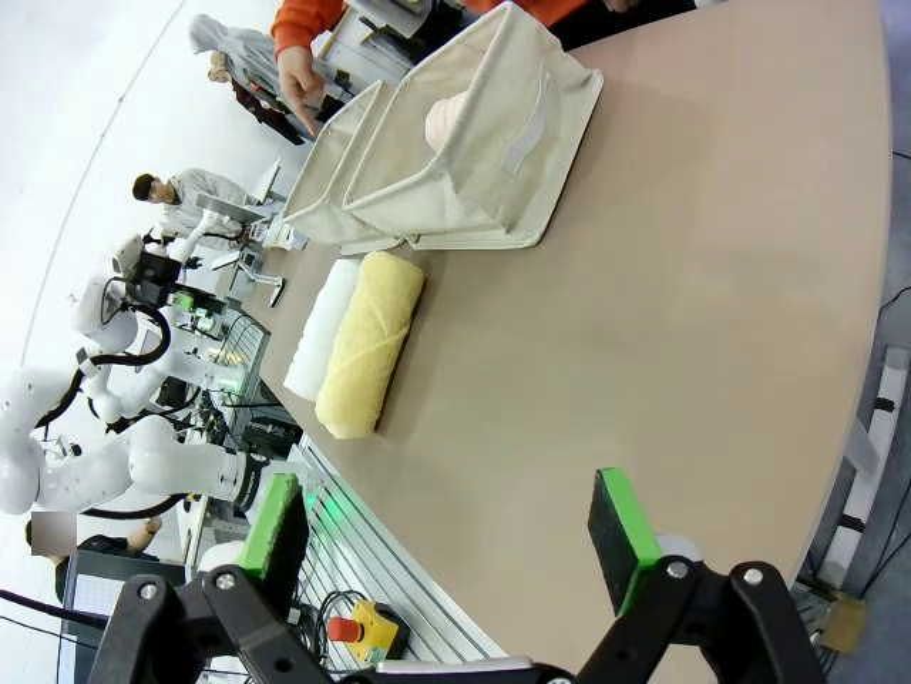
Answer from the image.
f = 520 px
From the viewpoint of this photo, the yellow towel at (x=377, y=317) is 23.3 in away.
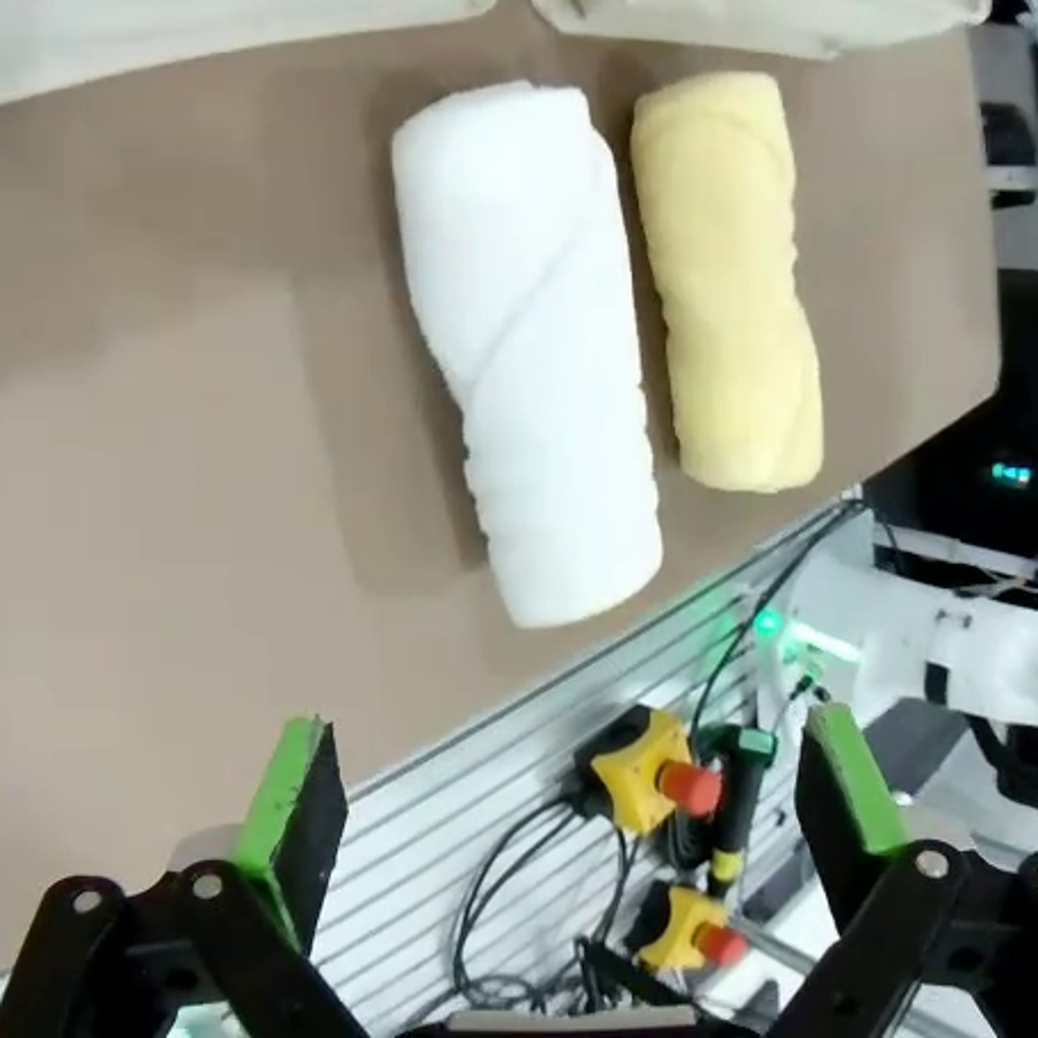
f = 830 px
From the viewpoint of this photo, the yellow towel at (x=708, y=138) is 13.9 in away.
